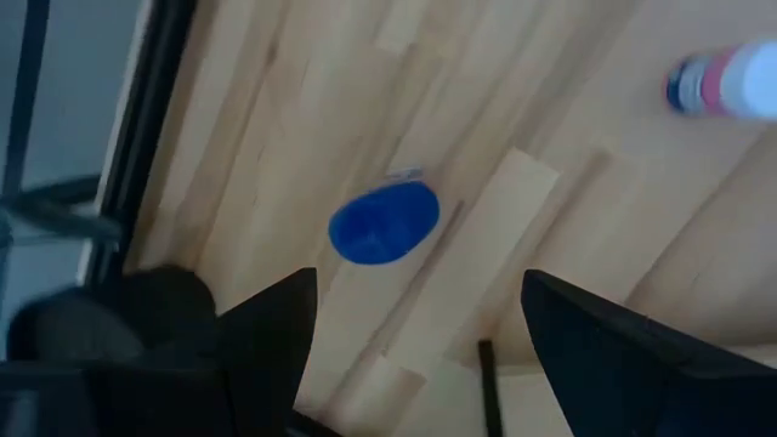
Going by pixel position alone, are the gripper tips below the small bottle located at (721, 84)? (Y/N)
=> Y
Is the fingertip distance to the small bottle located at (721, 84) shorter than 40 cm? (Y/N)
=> Y
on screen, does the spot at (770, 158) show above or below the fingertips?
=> above
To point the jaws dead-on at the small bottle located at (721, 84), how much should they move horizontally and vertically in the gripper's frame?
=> right: 16.0 cm and up: 5.4 cm
